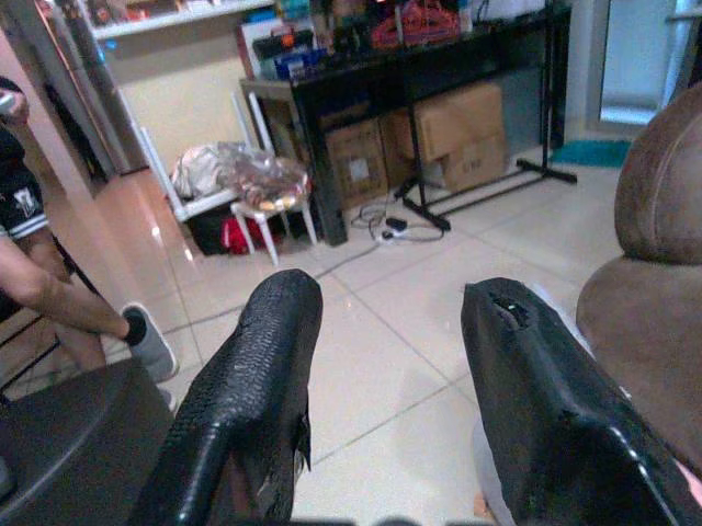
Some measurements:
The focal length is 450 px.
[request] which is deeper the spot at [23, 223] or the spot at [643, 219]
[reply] The spot at [23, 223] is more distant.
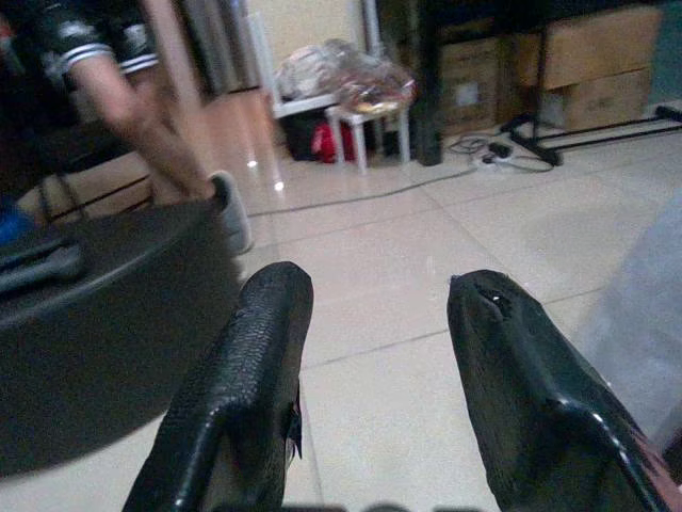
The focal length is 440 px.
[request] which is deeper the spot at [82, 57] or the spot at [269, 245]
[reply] The spot at [269, 245] is more distant.
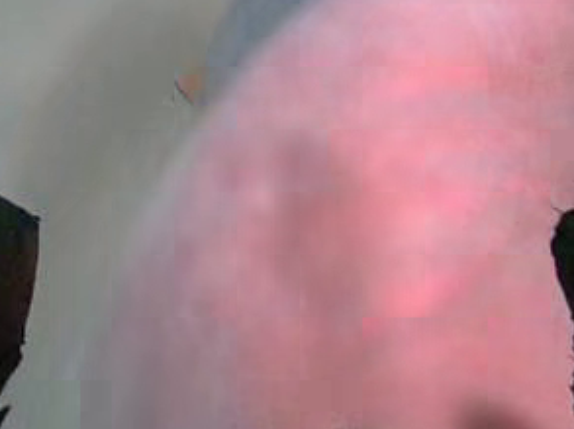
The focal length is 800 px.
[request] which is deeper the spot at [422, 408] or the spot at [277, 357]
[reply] The spot at [277, 357] is more distant.
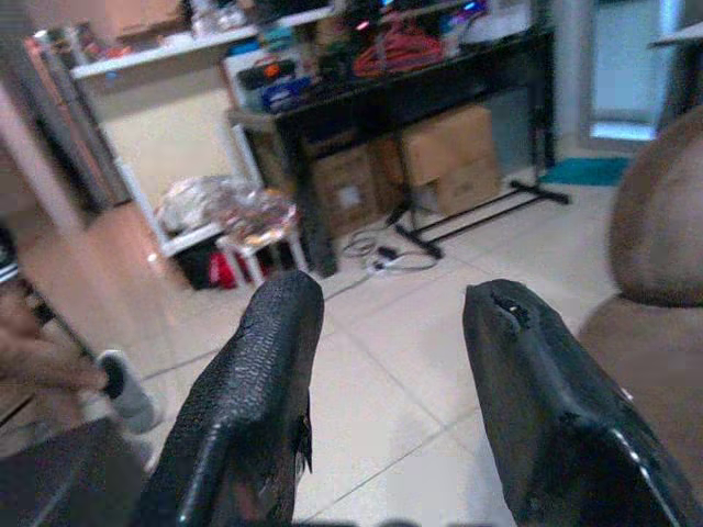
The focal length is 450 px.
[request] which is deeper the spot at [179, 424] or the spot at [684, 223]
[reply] The spot at [684, 223] is more distant.
